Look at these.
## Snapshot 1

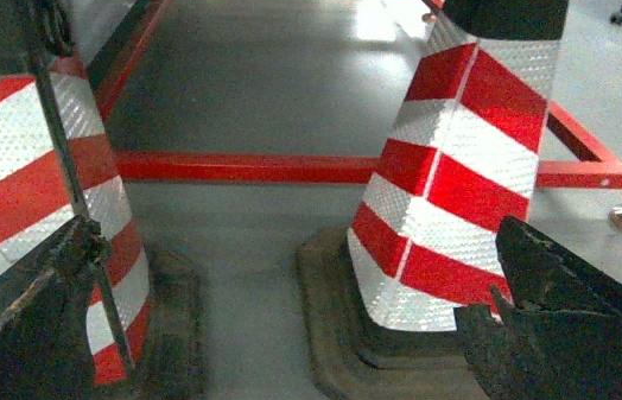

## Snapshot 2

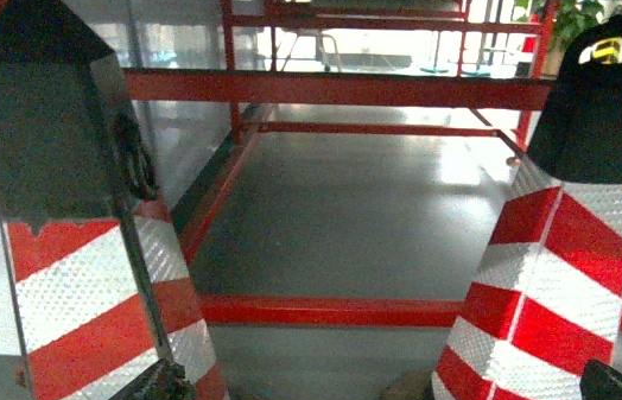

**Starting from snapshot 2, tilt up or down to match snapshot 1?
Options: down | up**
down

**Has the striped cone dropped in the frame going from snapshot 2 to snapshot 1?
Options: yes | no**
no

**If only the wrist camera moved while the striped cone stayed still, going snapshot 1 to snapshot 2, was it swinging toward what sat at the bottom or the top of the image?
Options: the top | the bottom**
the top

